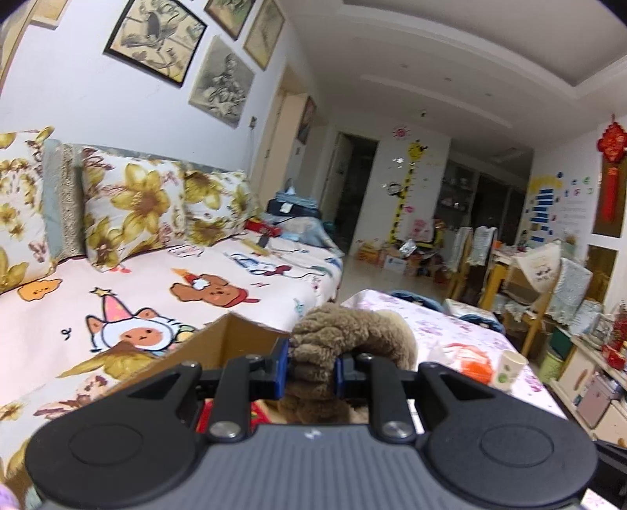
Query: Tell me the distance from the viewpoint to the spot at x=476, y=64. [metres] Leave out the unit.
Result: 1.45
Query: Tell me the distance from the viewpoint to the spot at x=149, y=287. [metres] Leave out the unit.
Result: 0.65
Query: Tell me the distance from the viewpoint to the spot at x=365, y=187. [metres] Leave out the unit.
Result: 4.13
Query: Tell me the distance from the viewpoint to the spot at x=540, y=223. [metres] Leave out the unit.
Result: 2.07
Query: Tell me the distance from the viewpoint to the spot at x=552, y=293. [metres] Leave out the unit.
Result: 1.27
